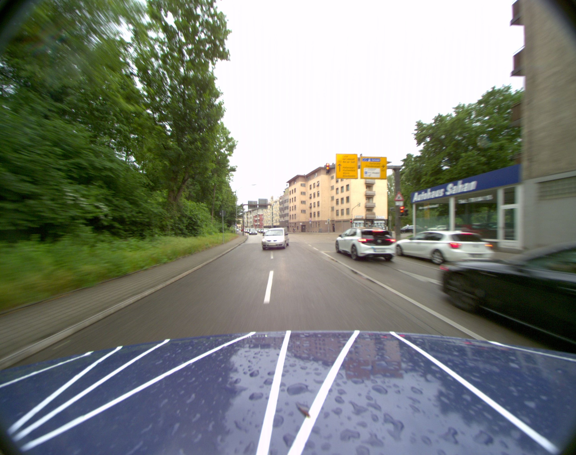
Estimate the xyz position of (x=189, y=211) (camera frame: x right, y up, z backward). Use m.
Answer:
(-9.76, 1.77, -19.70)

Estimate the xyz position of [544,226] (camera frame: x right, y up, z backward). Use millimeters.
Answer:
(11481, 141, -9085)

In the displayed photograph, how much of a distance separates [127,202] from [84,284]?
958 cm

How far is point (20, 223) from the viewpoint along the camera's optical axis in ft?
20.1

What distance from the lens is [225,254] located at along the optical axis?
13080 millimetres

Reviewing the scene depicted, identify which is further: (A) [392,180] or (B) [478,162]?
(A) [392,180]

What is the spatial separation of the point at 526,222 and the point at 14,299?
1778cm

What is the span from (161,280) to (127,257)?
277 cm

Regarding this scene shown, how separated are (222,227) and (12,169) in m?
27.8

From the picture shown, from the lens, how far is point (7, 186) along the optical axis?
21.3 ft

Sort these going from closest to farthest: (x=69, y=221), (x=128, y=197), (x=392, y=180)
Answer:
(x=69, y=221), (x=128, y=197), (x=392, y=180)

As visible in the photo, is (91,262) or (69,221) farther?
(69,221)

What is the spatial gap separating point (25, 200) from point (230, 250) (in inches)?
383

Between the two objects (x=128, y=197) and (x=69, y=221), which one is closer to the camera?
(x=69, y=221)

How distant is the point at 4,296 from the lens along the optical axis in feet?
12.2

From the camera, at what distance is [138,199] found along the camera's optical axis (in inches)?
493

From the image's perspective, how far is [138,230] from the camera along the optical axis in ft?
42.8

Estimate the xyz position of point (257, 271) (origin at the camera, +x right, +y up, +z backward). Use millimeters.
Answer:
(-1214, -1620, -7813)

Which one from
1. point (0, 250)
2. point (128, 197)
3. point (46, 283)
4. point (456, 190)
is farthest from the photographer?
point (456, 190)

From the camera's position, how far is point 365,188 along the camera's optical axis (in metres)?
48.8

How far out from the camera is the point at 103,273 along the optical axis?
5.70 m

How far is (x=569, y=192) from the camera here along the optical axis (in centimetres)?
825

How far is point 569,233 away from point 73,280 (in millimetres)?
17177
